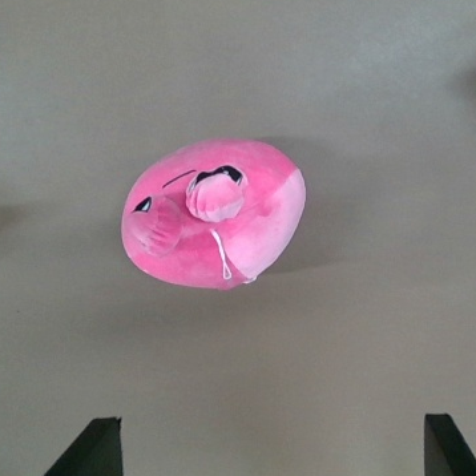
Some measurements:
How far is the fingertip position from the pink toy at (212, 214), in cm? 26.7 centimetres.
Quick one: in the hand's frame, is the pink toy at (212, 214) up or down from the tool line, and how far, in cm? Up by 4.9 centimetres.
